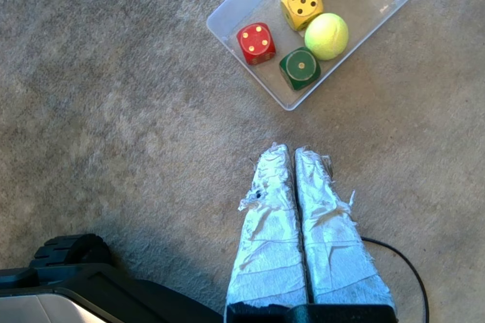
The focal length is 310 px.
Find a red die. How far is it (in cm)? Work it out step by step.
Pixel: (256, 44)
Opposite edges: (241, 49), (272, 38)
Apparent size = √((272 - 241)² + (49 - 38)²) = 33 px
Real size ≈ 5.0 cm
Depth = focal length × real size / apparent size = 310 × 5.0 / 33 = 47.0 cm
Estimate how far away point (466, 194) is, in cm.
53.1
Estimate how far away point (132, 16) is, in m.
0.521
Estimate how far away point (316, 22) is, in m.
0.456
